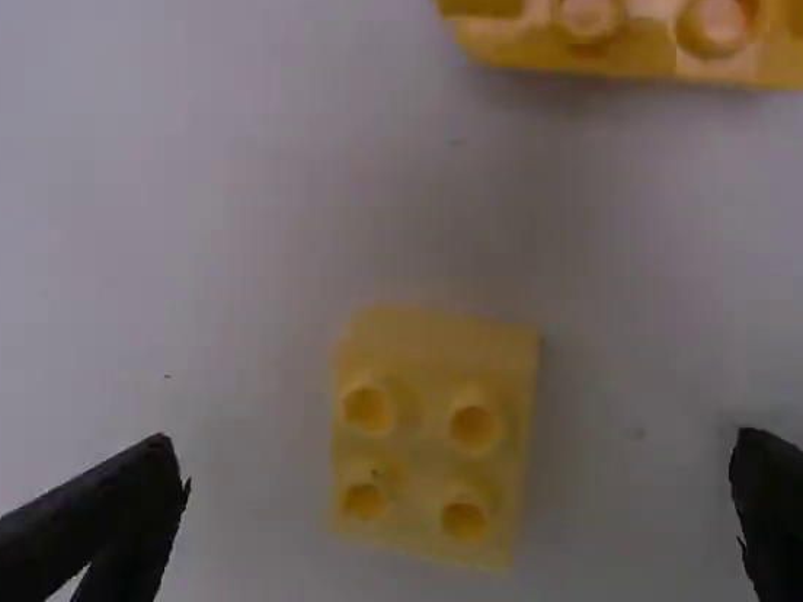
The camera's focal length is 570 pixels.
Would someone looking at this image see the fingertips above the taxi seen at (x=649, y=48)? No
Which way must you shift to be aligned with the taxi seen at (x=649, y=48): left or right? Right
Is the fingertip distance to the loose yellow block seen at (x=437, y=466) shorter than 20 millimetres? Yes
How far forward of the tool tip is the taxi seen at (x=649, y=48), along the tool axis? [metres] 0.005 metres
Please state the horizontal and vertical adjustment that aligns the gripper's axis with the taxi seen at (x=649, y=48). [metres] 0.024 metres right, 0.065 metres up
